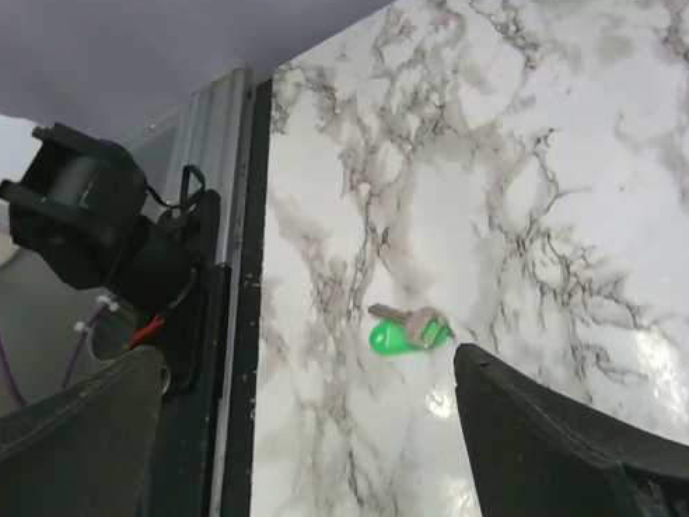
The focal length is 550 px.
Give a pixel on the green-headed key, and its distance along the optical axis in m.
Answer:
(397, 334), 0.322 m

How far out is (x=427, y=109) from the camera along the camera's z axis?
0.423 metres

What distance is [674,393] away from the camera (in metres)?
0.237

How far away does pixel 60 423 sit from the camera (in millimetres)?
90

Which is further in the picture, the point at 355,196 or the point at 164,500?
the point at 355,196

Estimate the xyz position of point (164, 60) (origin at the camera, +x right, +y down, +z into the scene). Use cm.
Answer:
(-20.0, -21.8, 61.1)

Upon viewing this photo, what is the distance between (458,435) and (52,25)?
0.574 meters

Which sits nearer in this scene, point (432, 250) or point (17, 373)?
point (432, 250)

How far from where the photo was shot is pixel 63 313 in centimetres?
52.8

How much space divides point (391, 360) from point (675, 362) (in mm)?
140

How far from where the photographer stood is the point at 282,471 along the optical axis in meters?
0.311

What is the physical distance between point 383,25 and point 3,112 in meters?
0.457

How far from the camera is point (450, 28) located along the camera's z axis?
1.530 ft

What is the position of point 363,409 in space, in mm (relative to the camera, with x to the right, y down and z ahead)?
(11, 85, 307)

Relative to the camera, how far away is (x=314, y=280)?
0.383m

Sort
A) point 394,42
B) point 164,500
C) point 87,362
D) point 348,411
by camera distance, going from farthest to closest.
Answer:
point 394,42 → point 87,362 → point 164,500 → point 348,411

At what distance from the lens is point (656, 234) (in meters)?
0.280

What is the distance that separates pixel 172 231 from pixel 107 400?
15.54 inches
